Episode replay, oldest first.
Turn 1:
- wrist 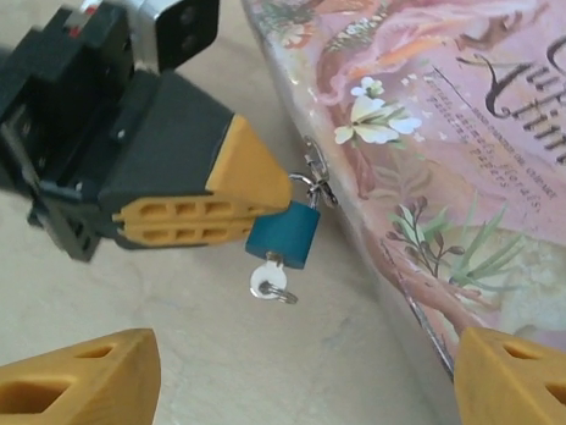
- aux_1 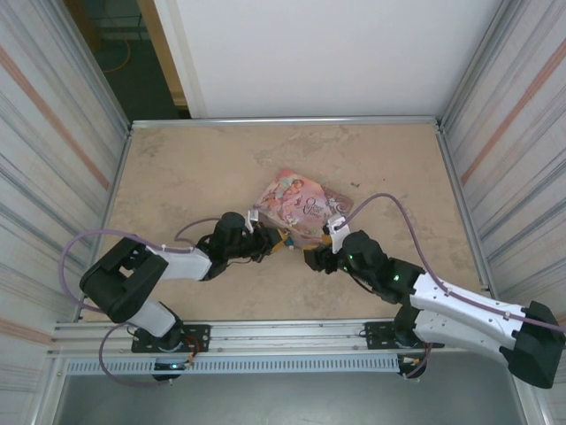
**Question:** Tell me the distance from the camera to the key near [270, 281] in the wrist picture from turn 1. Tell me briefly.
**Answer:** Depth: 7.1 in.

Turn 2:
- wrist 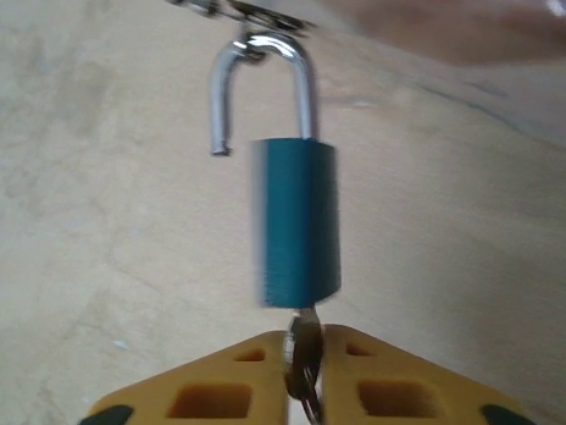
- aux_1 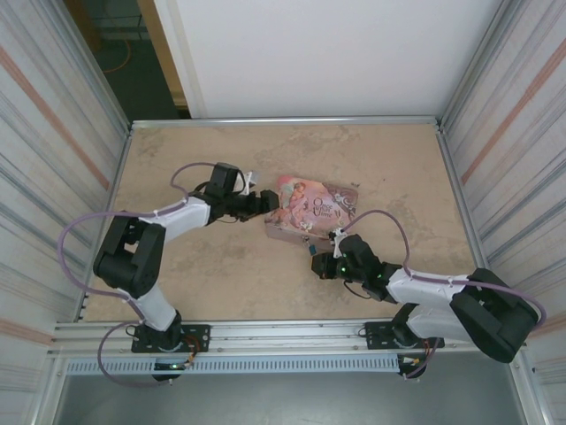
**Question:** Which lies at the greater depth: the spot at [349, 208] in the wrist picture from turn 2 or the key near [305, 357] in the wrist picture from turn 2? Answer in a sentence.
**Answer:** The spot at [349, 208] in the wrist picture from turn 2 is deeper.

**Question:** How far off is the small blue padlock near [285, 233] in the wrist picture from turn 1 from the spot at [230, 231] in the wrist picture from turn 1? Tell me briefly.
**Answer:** They're about 1.0 in apart.

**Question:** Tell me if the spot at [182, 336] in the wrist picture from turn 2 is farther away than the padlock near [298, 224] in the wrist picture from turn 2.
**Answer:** Yes.

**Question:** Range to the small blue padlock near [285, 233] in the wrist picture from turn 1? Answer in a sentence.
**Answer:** The small blue padlock near [285, 233] in the wrist picture from turn 1 sits about 7.2 in away.

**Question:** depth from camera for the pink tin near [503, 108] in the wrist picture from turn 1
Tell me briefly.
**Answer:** 7.1 in or so.

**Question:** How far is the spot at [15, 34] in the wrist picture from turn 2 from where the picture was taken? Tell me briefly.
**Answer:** Approximately 14.3 in.

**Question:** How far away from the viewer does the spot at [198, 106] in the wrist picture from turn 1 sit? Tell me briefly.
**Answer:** It's about 7.3 in away.

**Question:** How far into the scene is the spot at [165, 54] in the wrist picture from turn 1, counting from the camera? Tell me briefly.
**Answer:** I'd say 8.5 in.

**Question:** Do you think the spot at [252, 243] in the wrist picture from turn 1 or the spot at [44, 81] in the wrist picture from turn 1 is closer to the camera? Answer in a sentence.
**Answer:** Pretty sure it's the spot at [44, 81] in the wrist picture from turn 1.

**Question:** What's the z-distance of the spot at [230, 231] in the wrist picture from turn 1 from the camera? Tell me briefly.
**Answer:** Around 7.7 in.

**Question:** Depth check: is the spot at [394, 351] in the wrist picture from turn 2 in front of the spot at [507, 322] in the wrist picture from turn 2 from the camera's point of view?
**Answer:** Yes.

